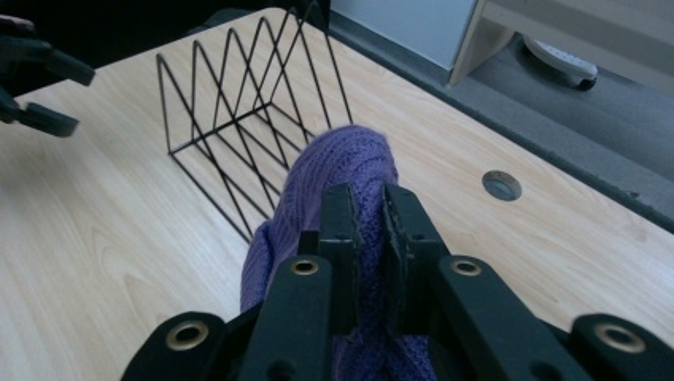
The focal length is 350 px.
Pixel column 100, row 183 is at a depth of 15.6 in.
Pixel column 466, row 108 is at a depth of 57.5 in.
Pixel column 612, row 140 is at a depth of 54.3 in.
Pixel column 48, row 34 is at a depth of 48.7 in.
